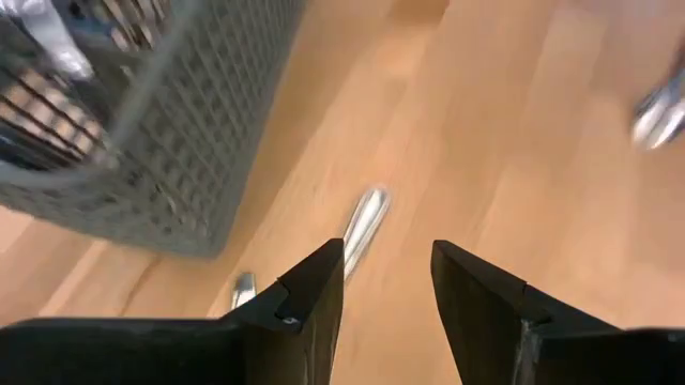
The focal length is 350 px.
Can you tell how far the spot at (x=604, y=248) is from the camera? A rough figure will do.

24 centimeters

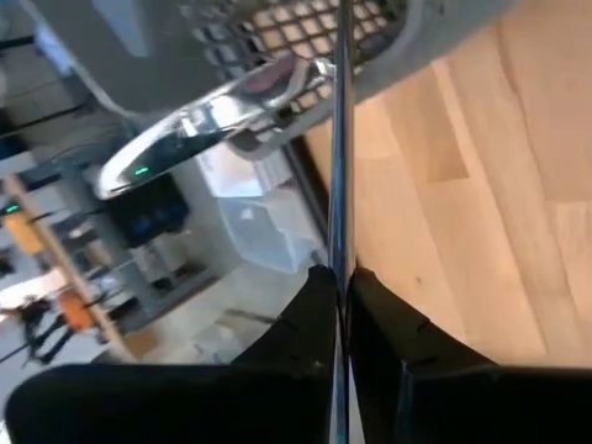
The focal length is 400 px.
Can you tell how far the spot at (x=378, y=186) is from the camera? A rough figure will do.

35 centimeters

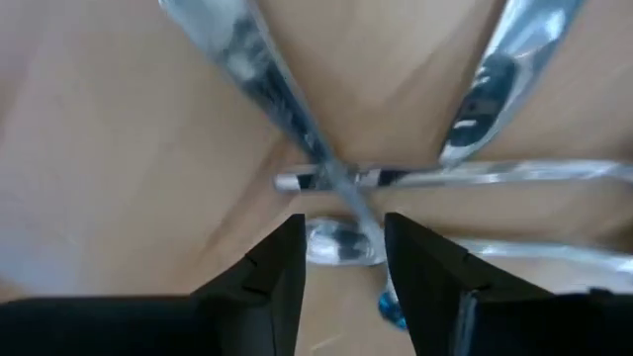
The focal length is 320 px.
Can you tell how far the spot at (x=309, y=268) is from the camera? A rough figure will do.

13 centimeters

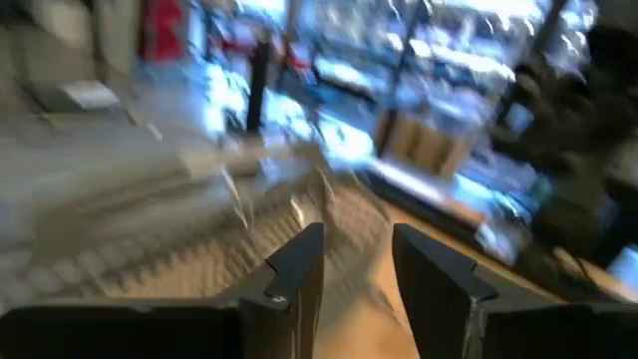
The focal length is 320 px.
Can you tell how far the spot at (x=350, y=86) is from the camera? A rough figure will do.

216 centimeters

